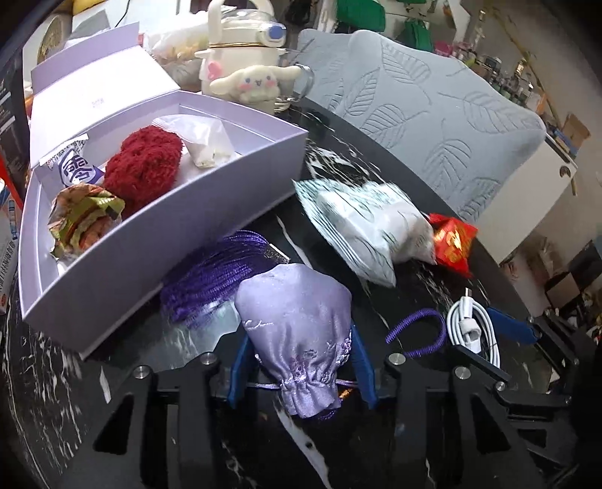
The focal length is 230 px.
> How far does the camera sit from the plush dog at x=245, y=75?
Roughly 17.4 centimeters
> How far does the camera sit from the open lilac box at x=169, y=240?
Roughly 11.4 centimeters
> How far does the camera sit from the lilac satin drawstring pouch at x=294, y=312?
Roughly 9.9 centimeters
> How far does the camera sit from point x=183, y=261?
Roughly 13.2 centimeters
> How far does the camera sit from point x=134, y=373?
Roughly 6.2 centimeters
